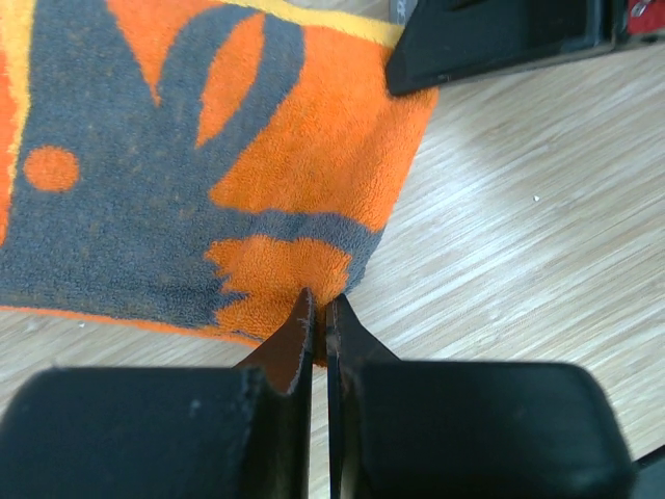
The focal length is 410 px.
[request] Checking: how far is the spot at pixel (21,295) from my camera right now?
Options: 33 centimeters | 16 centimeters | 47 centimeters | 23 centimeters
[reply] 16 centimeters
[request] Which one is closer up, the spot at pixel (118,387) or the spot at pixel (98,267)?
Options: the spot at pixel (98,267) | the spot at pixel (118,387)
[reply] the spot at pixel (118,387)
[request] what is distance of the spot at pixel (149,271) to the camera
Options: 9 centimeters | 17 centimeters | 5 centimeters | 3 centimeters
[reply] 17 centimeters
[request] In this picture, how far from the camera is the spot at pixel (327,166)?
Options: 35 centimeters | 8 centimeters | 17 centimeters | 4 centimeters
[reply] 17 centimeters
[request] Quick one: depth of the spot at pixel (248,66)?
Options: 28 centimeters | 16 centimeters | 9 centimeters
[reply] 16 centimeters
